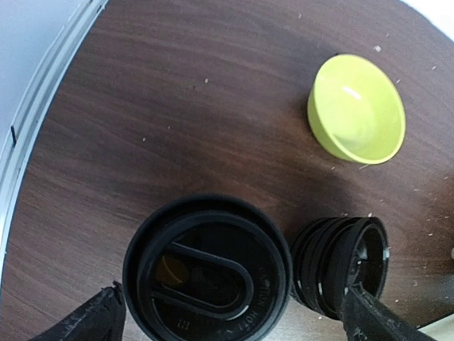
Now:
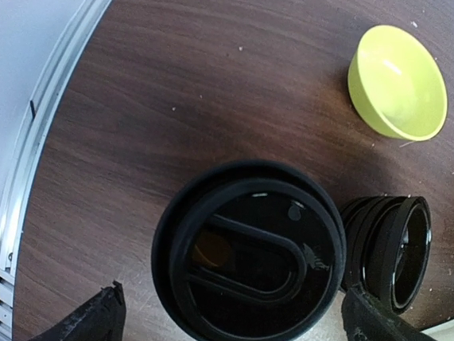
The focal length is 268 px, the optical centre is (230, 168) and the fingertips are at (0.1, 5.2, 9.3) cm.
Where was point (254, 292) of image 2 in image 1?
[209, 307]
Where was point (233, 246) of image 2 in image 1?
[189, 268]
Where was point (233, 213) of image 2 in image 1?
[188, 240]
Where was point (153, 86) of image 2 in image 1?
[125, 117]
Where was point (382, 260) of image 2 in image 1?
[334, 277]
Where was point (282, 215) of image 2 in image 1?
[231, 242]
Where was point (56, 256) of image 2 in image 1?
[38, 276]
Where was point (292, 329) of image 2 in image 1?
[245, 338]
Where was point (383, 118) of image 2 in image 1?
[338, 145]
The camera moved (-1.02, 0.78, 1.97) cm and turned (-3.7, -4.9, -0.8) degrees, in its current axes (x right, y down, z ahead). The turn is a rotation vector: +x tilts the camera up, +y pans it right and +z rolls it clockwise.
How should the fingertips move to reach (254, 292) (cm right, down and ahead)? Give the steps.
Match in image 1: (209, 307)
Lens distortion: too large to triangulate
Estimated depth ≈ 9.4 cm
Right of the camera ≈ 0.9 cm
Down from the camera ≈ 4.7 cm
Offset = (right, down, depth) - fingertips = (0.9, 4.7, 9.4) - (0.1, 5.2, 9.3) = (0.8, -0.5, 0.1) cm
Is that point where the fingertips would close? yes
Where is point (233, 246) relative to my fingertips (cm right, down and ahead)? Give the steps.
Match in image 1: (189, 268)
Lens distortion: too large to triangulate
Estimated depth ≈ 9.5 cm
Right of the camera = (x - centre x) · depth / focal length = (233 - 230) · 9.5 / 268 = 0.1 cm
Down from the camera = (y - centre y) · depth / focal length = (246 - 168) · 9.5 / 268 = 2.8 cm
Offset = (right, down, depth) - fingertips = (0.1, 2.8, 9.5) - (0.1, 5.2, 9.3) = (0.0, -2.4, 0.2) cm
Is that point where the fingertips would close? no
